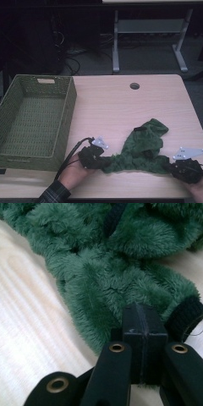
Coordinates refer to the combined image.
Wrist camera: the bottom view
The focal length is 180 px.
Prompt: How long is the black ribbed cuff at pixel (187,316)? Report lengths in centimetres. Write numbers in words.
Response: Two centimetres.

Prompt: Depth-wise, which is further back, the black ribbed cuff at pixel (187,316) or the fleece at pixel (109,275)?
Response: The fleece.

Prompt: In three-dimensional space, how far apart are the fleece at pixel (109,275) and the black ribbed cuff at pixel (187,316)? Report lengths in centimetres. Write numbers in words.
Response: Five centimetres.

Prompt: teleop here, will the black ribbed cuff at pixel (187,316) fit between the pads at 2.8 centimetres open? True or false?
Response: True.

